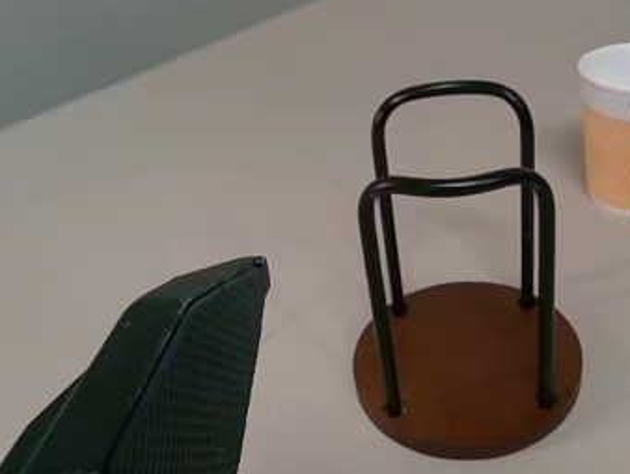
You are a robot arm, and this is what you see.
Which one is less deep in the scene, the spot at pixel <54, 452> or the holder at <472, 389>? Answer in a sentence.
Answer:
Measured from the camera, the closer of the spot at pixel <54, 452> and the holder at <472, 389> is the spot at pixel <54, 452>.
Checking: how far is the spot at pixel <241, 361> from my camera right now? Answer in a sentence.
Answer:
Along the camera's viewing axis, the spot at pixel <241, 361> is 9.5 cm out.
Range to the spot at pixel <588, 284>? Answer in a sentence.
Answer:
The camera sees the spot at pixel <588, 284> at a depth of 36.3 cm.
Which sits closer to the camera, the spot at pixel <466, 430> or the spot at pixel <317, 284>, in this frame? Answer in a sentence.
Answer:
For the spot at pixel <466, 430> versus the spot at pixel <317, 284>, closer to the camera is the spot at pixel <466, 430>.
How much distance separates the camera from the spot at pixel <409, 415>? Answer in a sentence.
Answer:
The spot at pixel <409, 415> is at a depth of 30.6 cm.
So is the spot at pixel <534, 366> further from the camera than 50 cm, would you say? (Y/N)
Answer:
N
